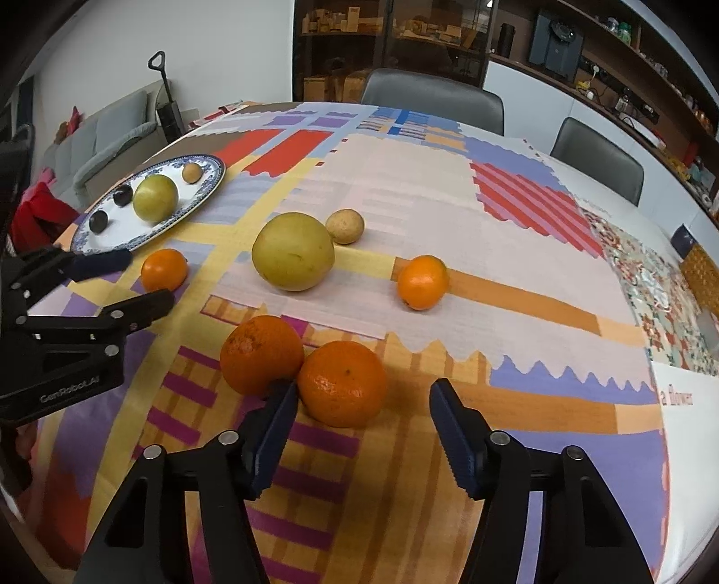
Where along the depth axis is point (151, 371), counting from the camera? Answer in cm.
13.2 cm
Estimate the true distance between the bench near (517, 234) and point (151, 371). Answer in cm.
33.0 cm
Tell me: the bench near (517, 234) or the mandarin near (343, 382), which is nearer the camera?
The mandarin
Is point (564, 229) nearer the camera than point (164, 134), or is it the reverse?
Point (564, 229)
i need the depth for point (236, 265)
Answer in cm.
18.7 cm
